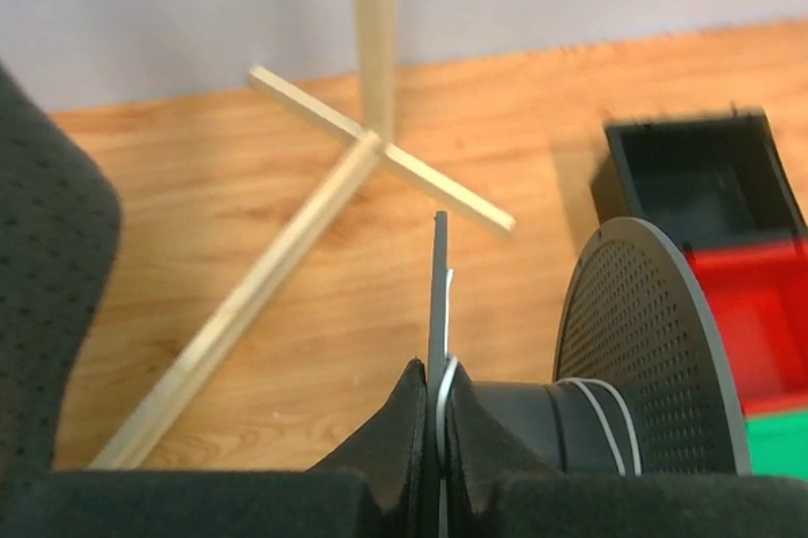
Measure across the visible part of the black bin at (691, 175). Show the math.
Real span ≈ 16.9 cm
Opposite edges: (592, 192), (784, 175)
Span in pixels = √((784 - 592)² + (192 - 175)²) = 193 px
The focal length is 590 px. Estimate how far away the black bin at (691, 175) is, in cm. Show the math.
Distance = focal length × real span / span in pixels = 590 × 16.9 / 193 = 51.7 cm
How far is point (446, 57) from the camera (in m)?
0.571
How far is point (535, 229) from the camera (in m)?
0.516
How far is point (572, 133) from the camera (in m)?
0.555
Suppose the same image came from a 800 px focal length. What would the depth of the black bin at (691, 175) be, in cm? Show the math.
Distance = focal length × real span / span in pixels = 800 × 16.9 / 193 = 70.1 cm
